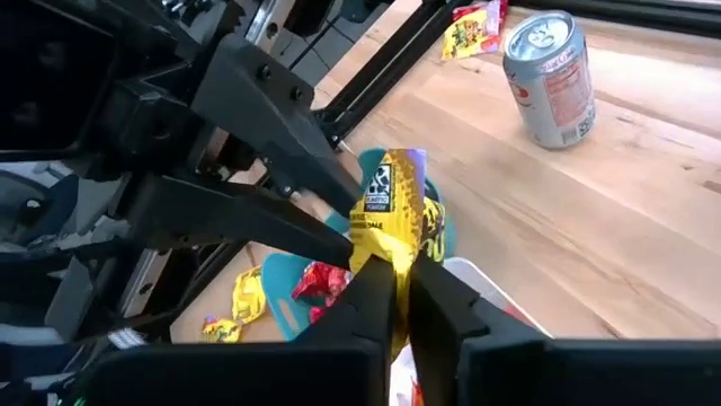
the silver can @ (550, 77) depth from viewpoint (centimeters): 29.9
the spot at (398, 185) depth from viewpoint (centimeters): 10.3
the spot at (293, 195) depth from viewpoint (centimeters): 57.7
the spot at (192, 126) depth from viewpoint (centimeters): 14.0
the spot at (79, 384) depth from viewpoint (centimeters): 62.3
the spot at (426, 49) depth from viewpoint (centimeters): 57.9
